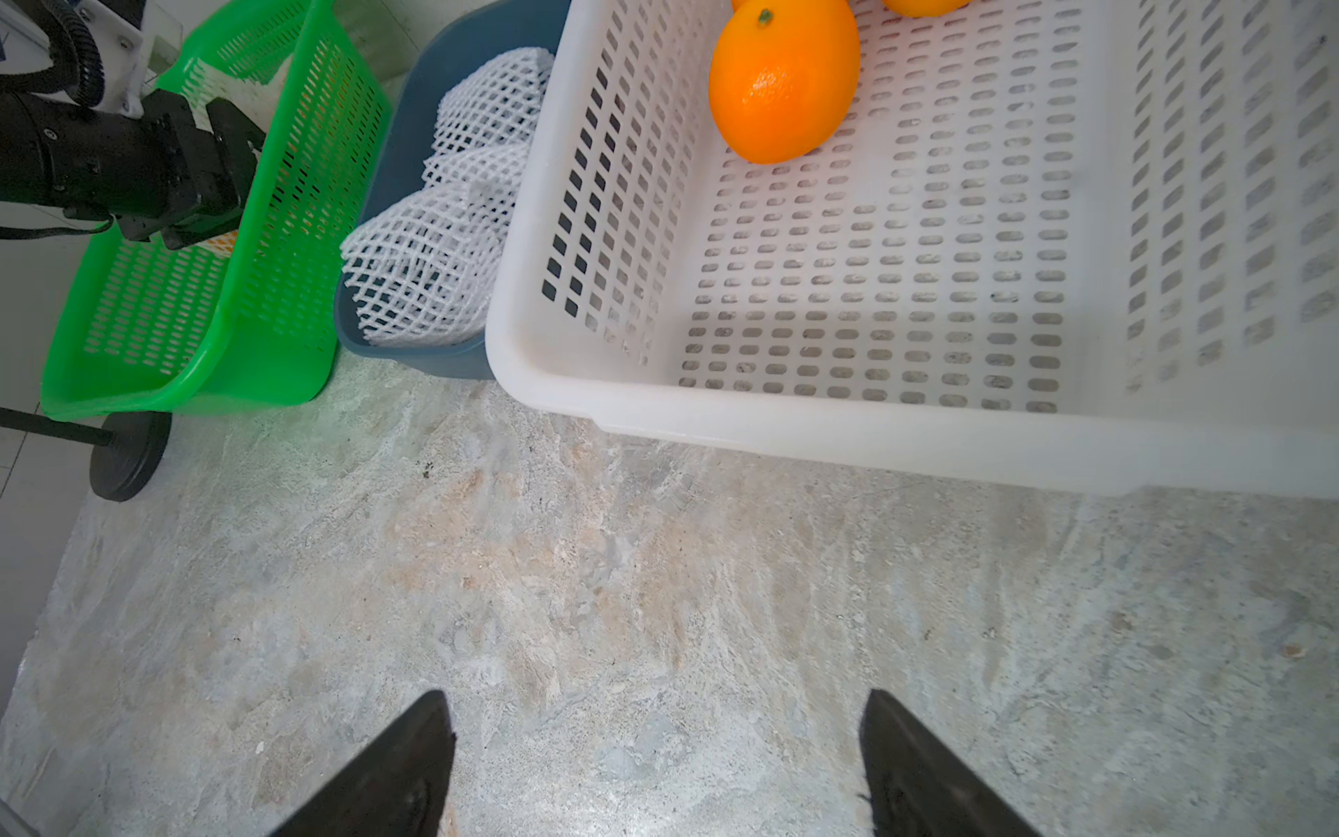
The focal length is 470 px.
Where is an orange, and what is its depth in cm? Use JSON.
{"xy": [783, 82], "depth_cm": 22.8}
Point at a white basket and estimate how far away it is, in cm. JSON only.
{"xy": [1029, 289], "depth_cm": 21.1}
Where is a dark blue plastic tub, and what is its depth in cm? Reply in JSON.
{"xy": [481, 44], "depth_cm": 34.5}
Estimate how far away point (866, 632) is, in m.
0.210
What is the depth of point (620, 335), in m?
0.245
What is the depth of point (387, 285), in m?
0.301
